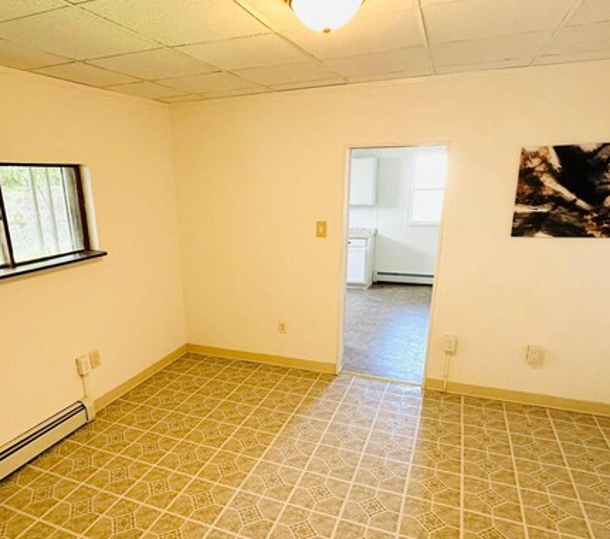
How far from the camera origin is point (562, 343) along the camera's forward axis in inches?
106

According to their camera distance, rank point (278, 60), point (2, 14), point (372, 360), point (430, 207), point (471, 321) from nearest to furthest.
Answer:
point (2, 14)
point (278, 60)
point (471, 321)
point (372, 360)
point (430, 207)

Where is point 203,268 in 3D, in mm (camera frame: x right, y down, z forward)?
(-965, 21, 4022)

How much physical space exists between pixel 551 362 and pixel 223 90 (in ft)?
11.0

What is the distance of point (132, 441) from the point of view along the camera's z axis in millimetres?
2702

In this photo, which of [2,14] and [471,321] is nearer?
[2,14]

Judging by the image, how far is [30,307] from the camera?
2.71m

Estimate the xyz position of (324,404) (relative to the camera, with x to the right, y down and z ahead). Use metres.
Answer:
(0.18, 1.12, 3.05)

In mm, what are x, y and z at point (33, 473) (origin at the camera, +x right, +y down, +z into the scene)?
(-1619, 1252, 2454)

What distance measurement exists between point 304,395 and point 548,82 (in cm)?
294

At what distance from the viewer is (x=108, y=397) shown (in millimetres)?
3248

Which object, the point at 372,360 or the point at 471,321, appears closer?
the point at 471,321

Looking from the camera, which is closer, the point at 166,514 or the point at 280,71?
the point at 166,514

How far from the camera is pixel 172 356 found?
4013mm

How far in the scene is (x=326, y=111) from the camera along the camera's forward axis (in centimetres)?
325

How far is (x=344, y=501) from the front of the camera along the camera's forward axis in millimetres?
2018

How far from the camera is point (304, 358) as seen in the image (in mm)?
3715

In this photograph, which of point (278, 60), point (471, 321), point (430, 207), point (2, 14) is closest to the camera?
point (2, 14)

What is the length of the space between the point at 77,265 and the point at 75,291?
0.18m

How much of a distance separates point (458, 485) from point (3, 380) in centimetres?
283

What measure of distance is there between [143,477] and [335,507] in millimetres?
1178

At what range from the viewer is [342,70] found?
2.71 metres

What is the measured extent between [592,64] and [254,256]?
294 centimetres
